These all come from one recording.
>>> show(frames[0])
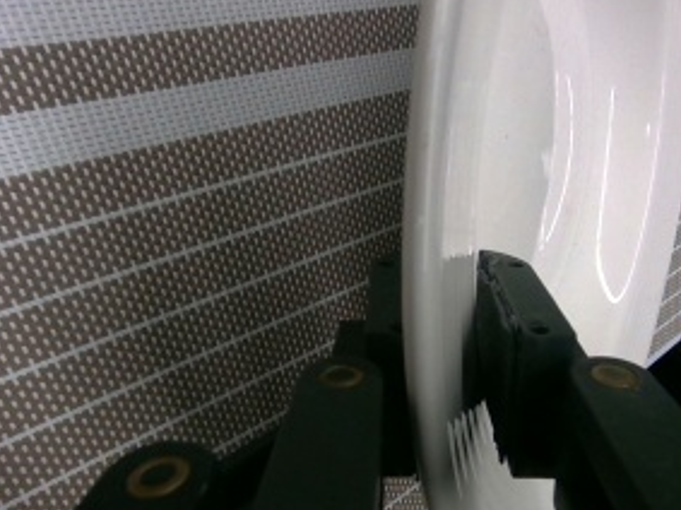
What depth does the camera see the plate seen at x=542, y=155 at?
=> It's 16.1 cm away.
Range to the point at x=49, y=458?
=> It's roughly 11.7 cm from the lens.
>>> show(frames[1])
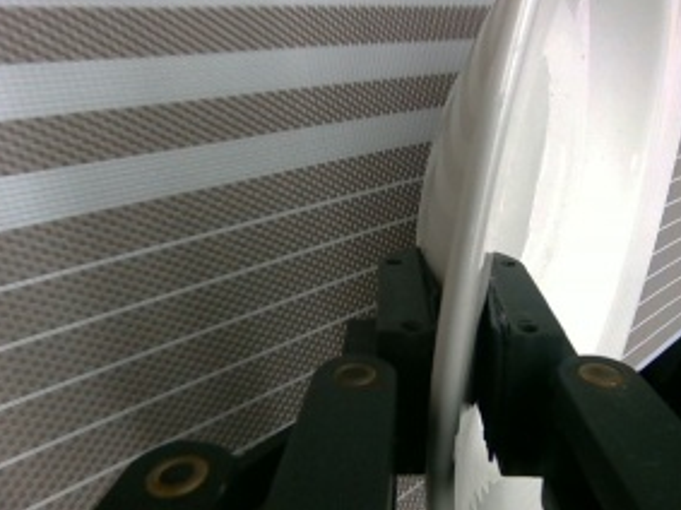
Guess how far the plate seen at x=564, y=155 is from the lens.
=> I'd estimate 16.6 cm.
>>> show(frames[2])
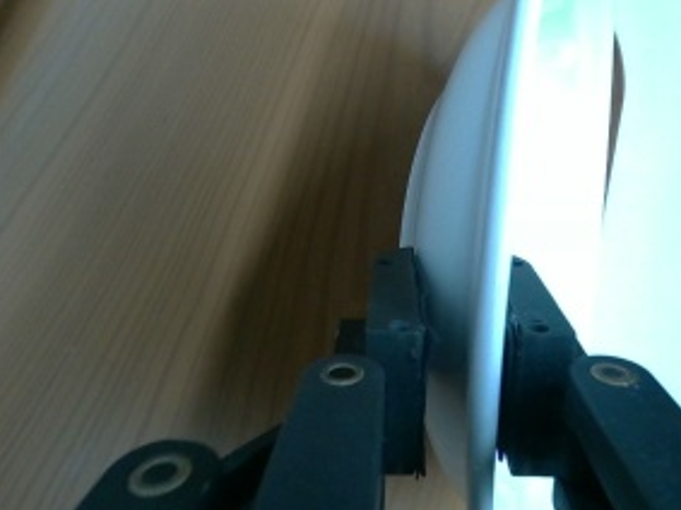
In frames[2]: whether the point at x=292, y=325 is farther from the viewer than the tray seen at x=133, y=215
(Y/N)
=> Y.
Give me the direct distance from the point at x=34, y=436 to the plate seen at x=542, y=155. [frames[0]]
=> I'd say 15.2 cm.
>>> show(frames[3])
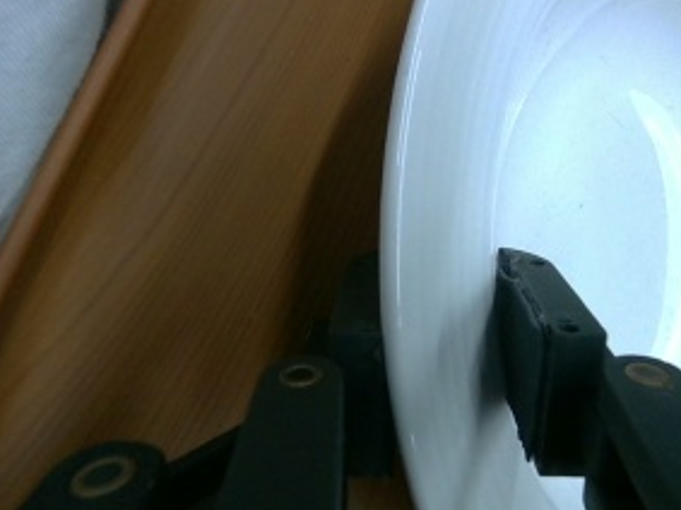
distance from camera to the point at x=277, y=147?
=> It's 11.4 cm away.
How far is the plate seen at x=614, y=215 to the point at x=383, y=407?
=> Somewhere around 12.2 cm.
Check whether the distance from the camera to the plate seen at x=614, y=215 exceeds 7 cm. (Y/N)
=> Y.
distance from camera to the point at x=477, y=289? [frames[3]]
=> 8.0 cm from the camera.
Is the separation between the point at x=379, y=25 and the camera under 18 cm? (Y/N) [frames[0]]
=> Y.
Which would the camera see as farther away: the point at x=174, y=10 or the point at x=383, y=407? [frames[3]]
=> The point at x=174, y=10, it's more distant.
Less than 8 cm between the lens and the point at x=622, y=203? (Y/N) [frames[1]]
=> N.
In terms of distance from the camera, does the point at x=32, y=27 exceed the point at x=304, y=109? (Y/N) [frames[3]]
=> N.
